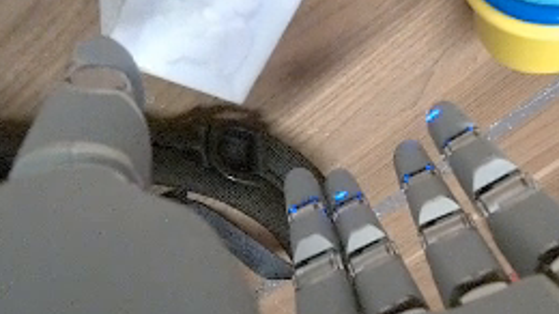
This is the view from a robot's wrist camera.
pixel (162, 117) camera depth ... 0.264m
pixel (340, 52) depth from viewpoint ... 0.264m
estimated 3D distance, pixel (162, 117) to pixel (291, 164) ... 0.071m
depth to pixel (9, 76) ... 0.232m
pixel (271, 177) distance from viewpoint ... 0.253m
camera depth of pixel (553, 11) ... 0.181m
